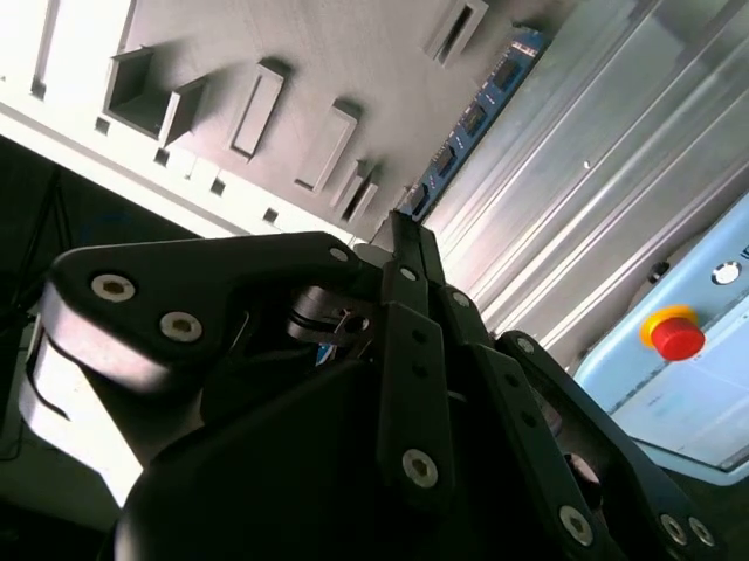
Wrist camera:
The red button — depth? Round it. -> 29 cm
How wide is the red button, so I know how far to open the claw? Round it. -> 3 cm
